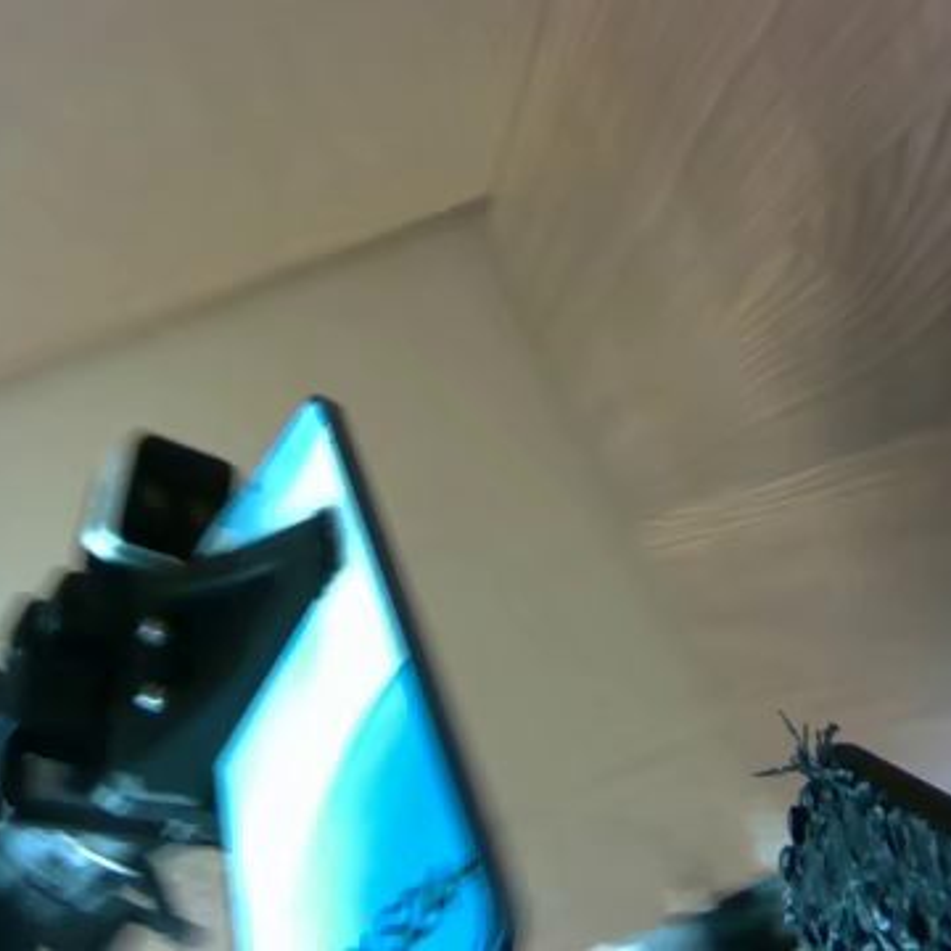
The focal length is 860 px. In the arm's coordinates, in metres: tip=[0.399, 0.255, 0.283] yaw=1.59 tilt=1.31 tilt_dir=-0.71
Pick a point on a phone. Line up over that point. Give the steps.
Phone: at (363, 873)
Going straight down, the gripper lands: right of the image
Error right in the image ~ 0.014 m, ignoring height (the point only appears left of the landing spot because of the viewpoint)
Error up in the image ~ -0.077 m
Image right, in the arm's axes = (cos(yaw), sin(yaw)) = (cos(1.59), sin(1.59)) = (-0.019, 1.000)
Image up, in the arm's axes = (-sin(yaw), cos(yaw)) = (-1.000, -0.019)
Move = error right * image right + error up * image up = 0.014 * (-0.019, 1.000) + (-0.077) * (-1.000, -0.019) = (0.077, 0.015) m
New position = tip + move = (0.399, 0.255) + (0.077, 0.015) = (0.476, 0.270) m
Length of the move = sqrt(0.077**2 + 0.015**2) = 0.078 m
Already lined up (within 0.02 m)? 0.078 >= 0.02, so no
